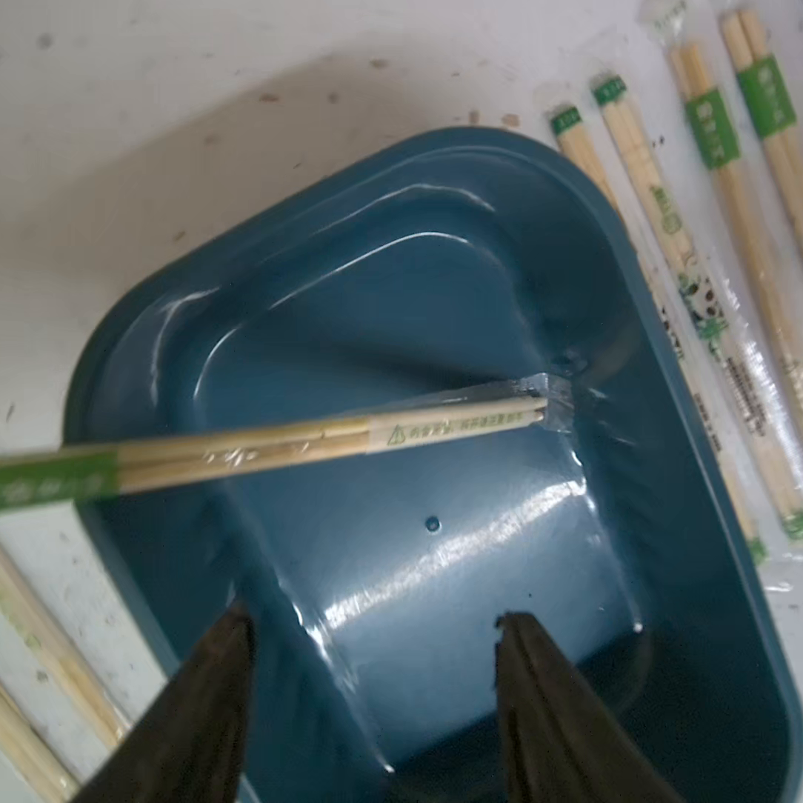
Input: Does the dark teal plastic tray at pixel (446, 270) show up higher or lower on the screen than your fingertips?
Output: higher
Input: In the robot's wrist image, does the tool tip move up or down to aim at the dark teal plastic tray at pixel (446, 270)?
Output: up
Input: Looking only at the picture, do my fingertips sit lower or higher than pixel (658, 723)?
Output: higher
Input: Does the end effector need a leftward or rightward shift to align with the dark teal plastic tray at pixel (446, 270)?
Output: right
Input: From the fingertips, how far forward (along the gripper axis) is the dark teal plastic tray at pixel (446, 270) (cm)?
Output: 12.3 cm
